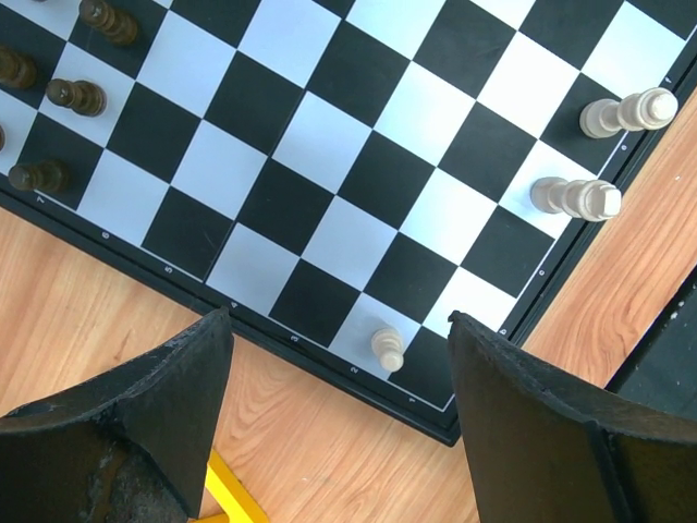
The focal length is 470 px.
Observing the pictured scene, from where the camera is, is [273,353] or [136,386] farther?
[273,353]

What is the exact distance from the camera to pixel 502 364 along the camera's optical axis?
0.331 feet

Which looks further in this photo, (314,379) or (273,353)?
(314,379)

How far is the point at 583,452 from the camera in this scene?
2.65 inches

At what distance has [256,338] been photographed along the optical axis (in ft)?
0.79

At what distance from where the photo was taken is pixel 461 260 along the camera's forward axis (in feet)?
0.78

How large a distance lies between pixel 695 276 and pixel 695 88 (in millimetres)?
102

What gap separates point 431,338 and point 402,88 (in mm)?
124

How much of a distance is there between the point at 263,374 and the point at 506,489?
191 millimetres

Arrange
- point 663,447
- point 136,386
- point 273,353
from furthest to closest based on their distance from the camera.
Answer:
point 273,353 → point 136,386 → point 663,447

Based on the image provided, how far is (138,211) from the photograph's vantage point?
0.759 ft

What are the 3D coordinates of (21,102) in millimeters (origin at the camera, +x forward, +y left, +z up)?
(222, 156, 76)

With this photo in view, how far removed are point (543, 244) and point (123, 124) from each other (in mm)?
213

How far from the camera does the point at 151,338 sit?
265mm

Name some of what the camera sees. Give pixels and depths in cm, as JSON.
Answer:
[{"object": "cream pawn", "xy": [387, 347], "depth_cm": 22.7}]

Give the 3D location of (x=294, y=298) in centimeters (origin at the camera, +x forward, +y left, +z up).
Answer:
(23.9, 2.7, -1.9)

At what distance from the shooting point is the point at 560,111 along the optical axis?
0.732ft

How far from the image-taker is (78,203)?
0.756 ft
